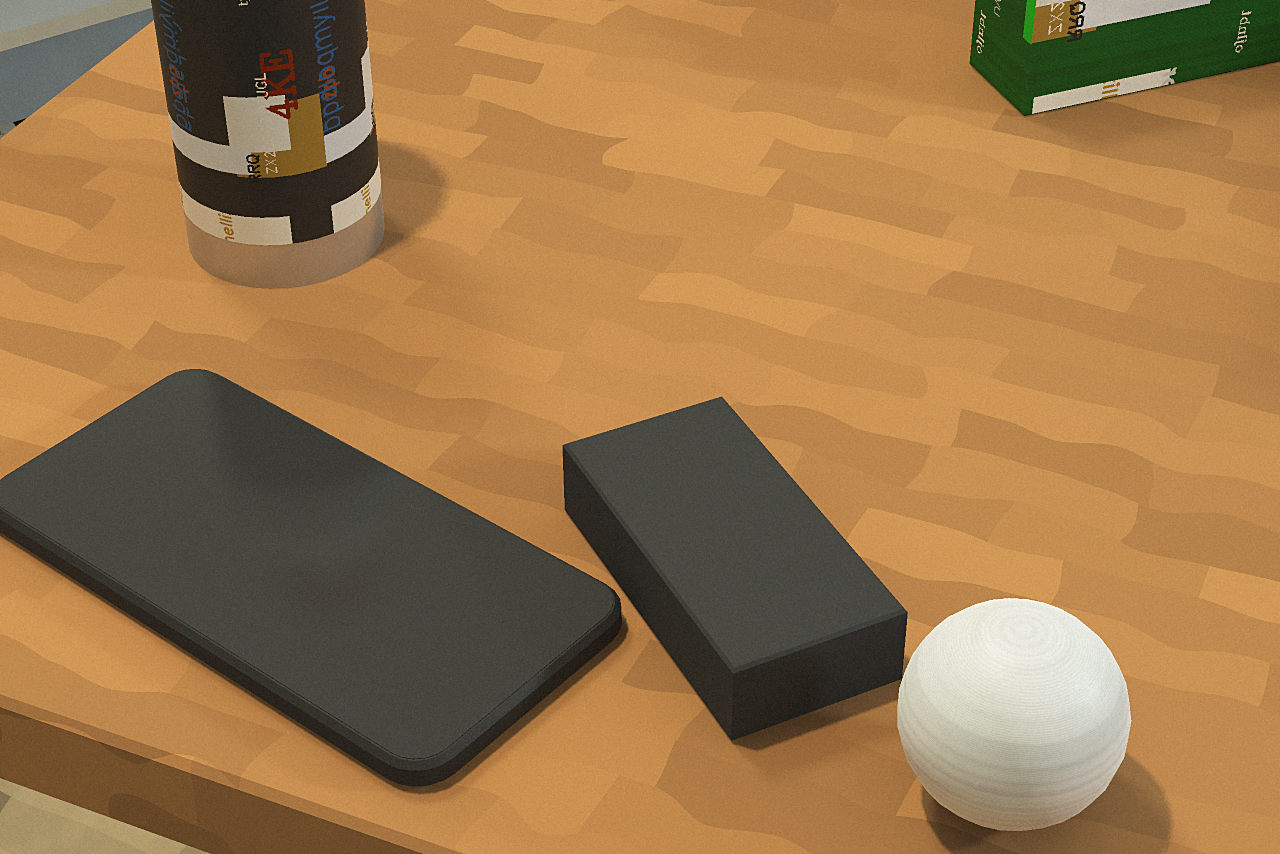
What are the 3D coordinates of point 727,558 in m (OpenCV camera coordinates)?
(0.020, 0.031, 0.528)

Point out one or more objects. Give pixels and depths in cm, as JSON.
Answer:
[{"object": "box", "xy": [733, 567], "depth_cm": 52.6}]

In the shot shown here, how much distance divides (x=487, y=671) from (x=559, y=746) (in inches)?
0.96

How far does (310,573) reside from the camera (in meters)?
0.547

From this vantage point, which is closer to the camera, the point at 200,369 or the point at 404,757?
the point at 404,757

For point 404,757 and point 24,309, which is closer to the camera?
point 404,757

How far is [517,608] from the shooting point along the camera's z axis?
21.11 inches

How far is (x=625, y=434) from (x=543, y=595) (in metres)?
0.050

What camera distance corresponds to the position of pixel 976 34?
2.454ft

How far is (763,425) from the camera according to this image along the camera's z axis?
60.5 centimetres

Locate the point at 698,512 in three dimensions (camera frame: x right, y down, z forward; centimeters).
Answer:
(1.4, 2.0, 54.1)

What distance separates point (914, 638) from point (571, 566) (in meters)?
0.084

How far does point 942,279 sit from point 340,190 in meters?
0.175

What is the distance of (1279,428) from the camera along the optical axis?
602mm

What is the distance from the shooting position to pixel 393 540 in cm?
55.6

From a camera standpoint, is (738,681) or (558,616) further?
(558,616)

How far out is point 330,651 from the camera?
20.67 inches

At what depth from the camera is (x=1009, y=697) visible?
1.513 ft
